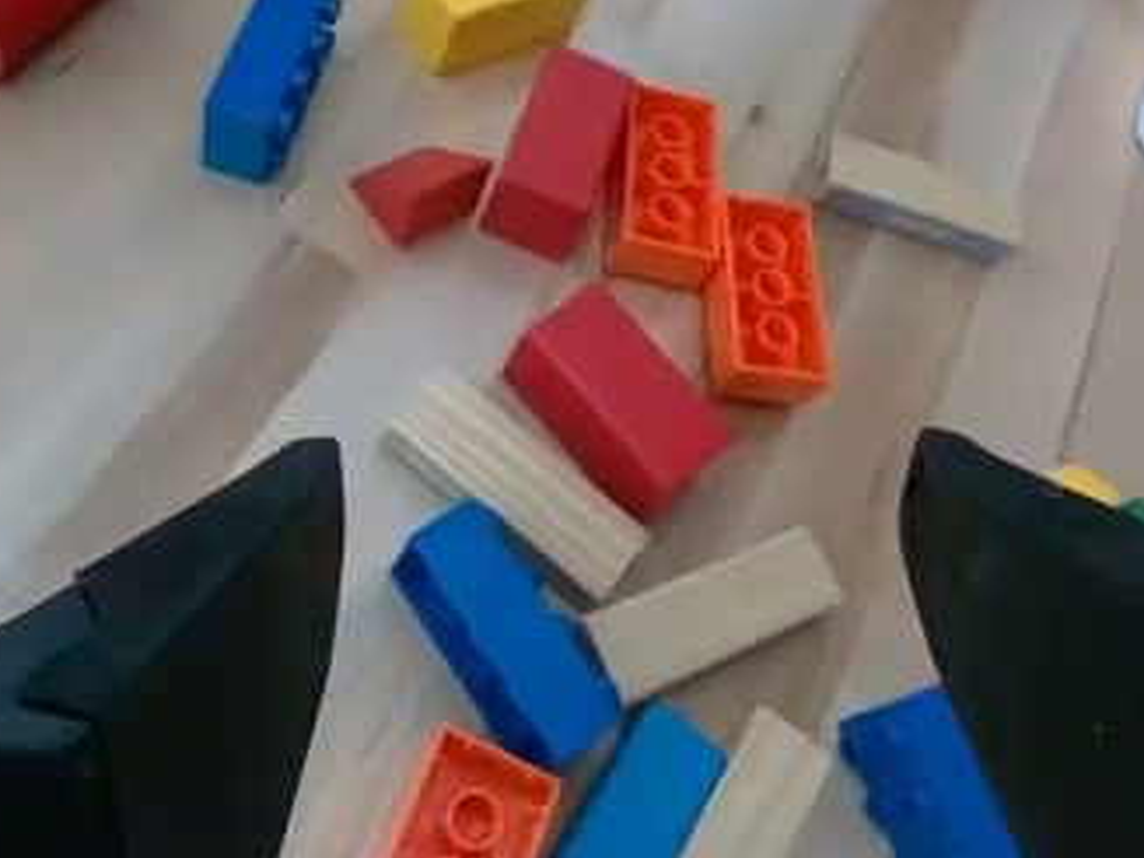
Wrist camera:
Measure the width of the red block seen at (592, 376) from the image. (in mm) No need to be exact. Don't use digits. thirty-nine millimetres
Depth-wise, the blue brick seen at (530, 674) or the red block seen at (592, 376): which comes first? the blue brick
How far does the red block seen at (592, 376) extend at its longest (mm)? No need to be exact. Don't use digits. sixty millimetres
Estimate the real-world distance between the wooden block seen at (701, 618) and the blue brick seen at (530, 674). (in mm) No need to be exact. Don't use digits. fifty-nine millimetres
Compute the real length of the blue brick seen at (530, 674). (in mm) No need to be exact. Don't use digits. sixty-three millimetres
